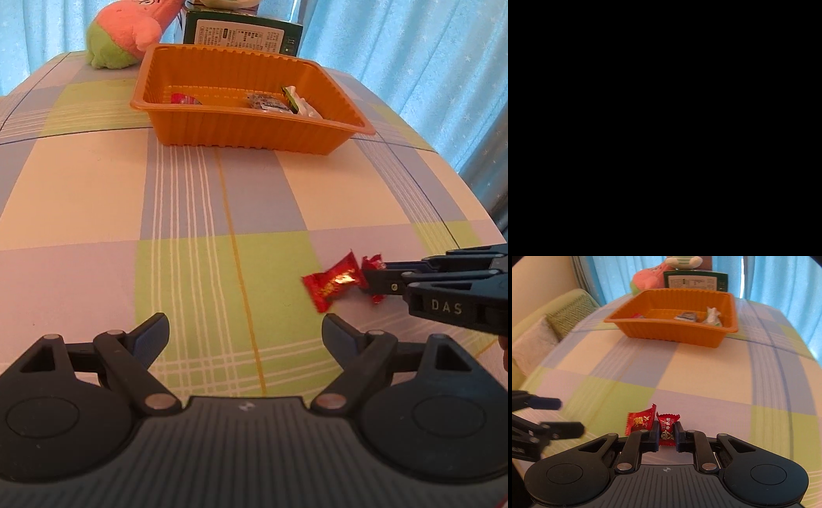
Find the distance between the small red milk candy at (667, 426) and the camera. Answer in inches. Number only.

5.3

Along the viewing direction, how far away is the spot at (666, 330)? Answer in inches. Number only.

10.3

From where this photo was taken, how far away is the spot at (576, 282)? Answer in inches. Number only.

40.0

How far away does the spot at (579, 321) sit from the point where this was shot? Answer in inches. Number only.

35.7

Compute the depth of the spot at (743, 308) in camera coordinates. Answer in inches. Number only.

15.9

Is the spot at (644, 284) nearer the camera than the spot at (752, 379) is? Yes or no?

No

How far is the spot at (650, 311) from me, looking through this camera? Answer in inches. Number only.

15.6

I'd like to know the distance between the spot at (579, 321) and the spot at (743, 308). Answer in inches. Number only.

43.9

